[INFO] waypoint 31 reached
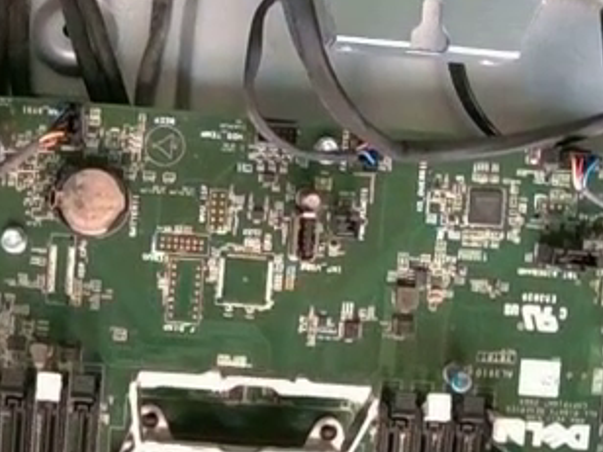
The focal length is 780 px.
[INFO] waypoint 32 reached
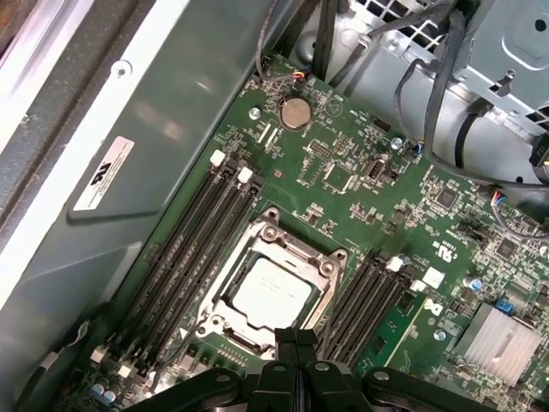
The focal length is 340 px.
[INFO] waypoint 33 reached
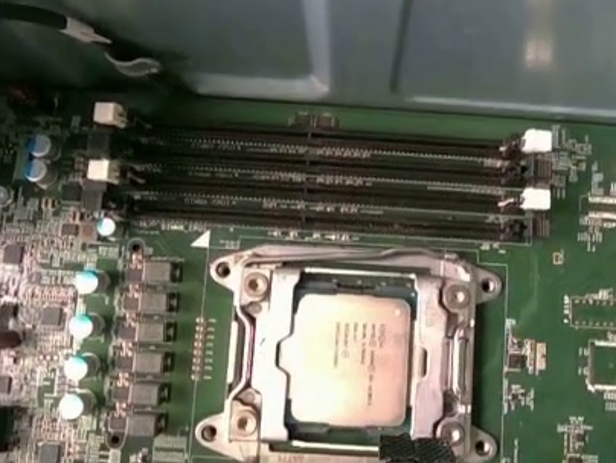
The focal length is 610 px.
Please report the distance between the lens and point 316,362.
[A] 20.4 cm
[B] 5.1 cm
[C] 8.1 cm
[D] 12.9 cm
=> A
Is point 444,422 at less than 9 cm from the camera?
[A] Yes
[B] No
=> B
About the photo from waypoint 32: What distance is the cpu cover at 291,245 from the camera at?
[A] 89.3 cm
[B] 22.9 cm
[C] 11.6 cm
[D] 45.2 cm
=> B
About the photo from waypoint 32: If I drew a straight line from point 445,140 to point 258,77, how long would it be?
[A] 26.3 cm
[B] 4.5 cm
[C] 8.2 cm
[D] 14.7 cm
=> D
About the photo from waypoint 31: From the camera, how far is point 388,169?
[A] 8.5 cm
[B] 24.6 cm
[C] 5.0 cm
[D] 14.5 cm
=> B
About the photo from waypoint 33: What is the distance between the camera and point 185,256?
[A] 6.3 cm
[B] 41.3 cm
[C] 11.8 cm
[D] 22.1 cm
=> D
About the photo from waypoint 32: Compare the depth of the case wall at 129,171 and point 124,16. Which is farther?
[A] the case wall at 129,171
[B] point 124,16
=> A
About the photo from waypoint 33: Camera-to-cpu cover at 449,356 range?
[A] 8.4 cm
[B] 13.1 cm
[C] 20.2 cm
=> C
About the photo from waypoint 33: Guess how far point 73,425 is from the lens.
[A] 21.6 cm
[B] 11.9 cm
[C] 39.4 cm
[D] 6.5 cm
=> A
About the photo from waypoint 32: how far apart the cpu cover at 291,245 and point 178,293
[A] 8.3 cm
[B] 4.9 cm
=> A
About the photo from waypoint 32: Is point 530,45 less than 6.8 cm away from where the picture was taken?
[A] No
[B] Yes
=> A
